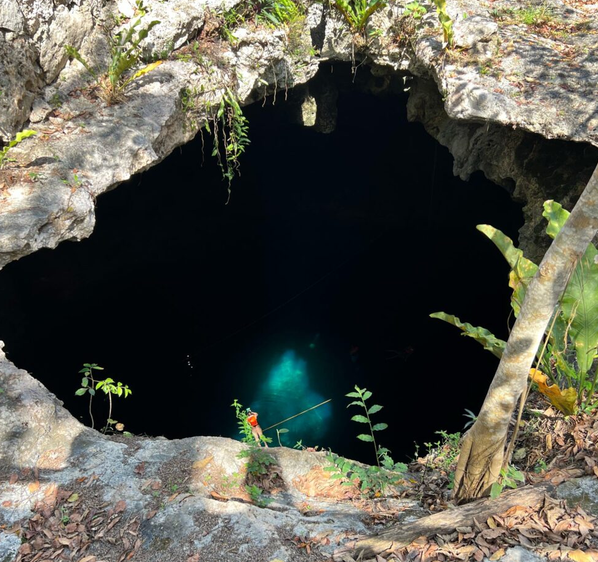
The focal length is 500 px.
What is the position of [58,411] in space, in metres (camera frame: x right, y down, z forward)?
(-1.70, 0.92, 3.53)

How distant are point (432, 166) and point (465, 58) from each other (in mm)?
5385

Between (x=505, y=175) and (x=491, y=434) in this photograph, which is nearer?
(x=491, y=434)

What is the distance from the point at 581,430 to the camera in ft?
11.1

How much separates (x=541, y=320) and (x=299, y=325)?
28.2 feet

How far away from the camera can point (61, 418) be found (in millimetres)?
3510

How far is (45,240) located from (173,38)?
259 cm

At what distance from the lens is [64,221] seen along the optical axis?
4.10 metres

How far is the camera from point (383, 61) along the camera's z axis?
597 centimetres

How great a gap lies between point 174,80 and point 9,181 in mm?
1884

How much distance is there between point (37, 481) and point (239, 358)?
269 inches

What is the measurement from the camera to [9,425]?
331 cm

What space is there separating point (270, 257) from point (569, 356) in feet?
25.2

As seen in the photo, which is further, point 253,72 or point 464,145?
point 464,145

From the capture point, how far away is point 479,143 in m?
6.43

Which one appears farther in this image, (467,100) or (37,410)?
(467,100)

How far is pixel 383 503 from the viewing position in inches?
128

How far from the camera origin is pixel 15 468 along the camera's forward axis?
3177mm

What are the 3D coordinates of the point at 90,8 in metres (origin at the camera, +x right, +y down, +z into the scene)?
(-2.06, -2.70, 4.91)

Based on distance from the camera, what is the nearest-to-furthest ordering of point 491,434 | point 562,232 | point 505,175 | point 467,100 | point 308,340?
point 562,232 < point 491,434 < point 467,100 < point 505,175 < point 308,340

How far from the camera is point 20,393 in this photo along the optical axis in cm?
346

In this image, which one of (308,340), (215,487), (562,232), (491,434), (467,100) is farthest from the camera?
(308,340)

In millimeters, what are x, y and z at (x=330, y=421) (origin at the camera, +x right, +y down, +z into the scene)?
(578, 2586, 9196)
